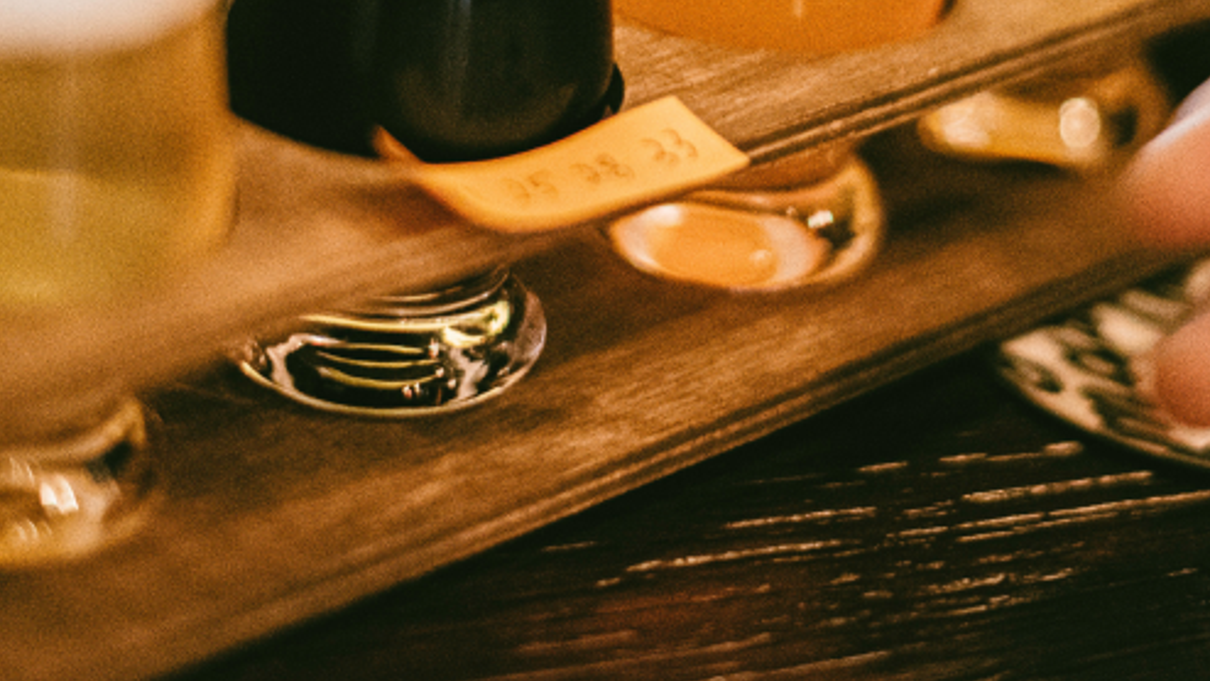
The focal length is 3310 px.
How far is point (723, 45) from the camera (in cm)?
51.5
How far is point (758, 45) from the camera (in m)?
0.515
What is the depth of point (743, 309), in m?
0.514
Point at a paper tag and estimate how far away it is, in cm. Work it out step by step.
Pixel: (584, 170)
Endpoints: (420, 187), (745, 155)
Size in the image = √((745 - 420)² + (187 - 155)²) = 327 px
True size ≈ 4.6 cm
Depth = focal length × true size / size in the image = 3310 × 4.6 / 327 = 46.6 cm
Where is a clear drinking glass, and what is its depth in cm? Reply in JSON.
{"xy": [57, 126], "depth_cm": 41.5}
